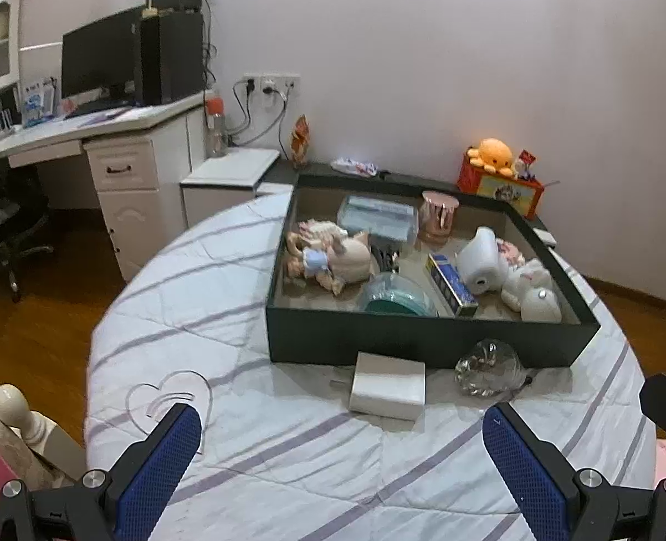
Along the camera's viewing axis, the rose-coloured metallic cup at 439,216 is 37.9 centimeters out.
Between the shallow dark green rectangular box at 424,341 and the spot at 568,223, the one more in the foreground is the shallow dark green rectangular box at 424,341.
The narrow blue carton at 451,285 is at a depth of 31.2 centimeters.
